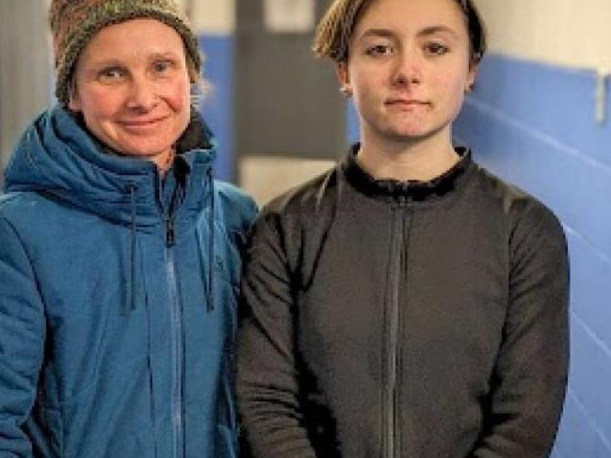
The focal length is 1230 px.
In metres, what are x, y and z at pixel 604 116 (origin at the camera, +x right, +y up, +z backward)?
(0.65, 0.25, -2.70)

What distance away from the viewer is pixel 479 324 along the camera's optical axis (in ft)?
5.27

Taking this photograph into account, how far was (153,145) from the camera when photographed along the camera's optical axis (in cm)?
160

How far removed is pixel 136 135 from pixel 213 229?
0.16 m

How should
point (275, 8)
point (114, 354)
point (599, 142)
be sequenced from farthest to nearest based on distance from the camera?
1. point (275, 8)
2. point (599, 142)
3. point (114, 354)

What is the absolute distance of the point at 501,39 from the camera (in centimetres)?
418

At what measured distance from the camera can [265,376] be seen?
5.28ft

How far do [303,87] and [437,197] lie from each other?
28.3 feet

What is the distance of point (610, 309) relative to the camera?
106 inches

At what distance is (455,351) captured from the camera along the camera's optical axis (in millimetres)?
1604

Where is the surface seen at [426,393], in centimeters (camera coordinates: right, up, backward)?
(16, -22, -161)

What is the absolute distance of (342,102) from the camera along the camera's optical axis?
1016cm

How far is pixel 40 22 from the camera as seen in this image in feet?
11.1

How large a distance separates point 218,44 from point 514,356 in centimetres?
802

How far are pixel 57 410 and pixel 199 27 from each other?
26.8 feet

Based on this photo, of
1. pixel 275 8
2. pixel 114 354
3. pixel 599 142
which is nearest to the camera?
pixel 114 354

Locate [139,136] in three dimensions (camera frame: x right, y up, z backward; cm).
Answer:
(-21, 12, -159)

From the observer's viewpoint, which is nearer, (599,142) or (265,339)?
(265,339)

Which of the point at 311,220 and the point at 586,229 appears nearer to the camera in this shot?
the point at 311,220

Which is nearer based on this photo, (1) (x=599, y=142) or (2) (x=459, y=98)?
(2) (x=459, y=98)

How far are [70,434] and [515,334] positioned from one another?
1.92 feet

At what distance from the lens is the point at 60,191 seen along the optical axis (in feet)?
5.12

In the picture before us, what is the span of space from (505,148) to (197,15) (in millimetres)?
5820
